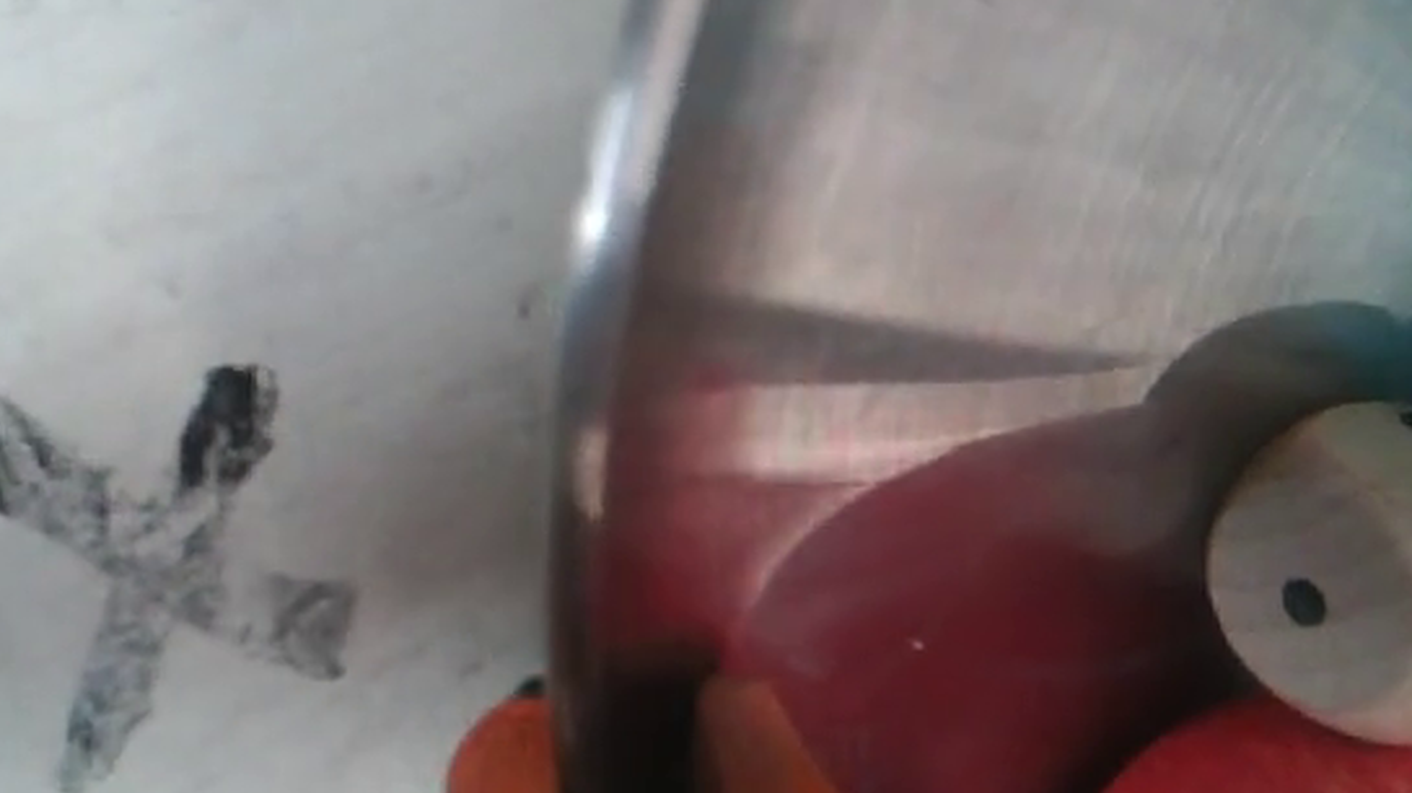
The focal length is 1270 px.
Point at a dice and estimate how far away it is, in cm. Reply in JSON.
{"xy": [1338, 553], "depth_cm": 14.1}
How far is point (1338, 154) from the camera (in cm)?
14.6
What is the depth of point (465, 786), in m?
0.09
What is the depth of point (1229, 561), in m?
0.15
